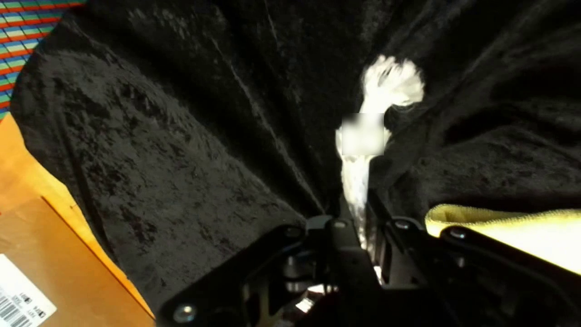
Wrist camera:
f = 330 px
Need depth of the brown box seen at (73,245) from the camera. 49.4 cm
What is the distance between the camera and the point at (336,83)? 23.6 cm
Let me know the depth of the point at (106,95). 33.5 cm
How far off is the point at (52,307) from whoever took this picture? 44.1 cm
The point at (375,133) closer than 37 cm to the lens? yes
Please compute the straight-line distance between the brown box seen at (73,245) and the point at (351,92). 48.0 cm
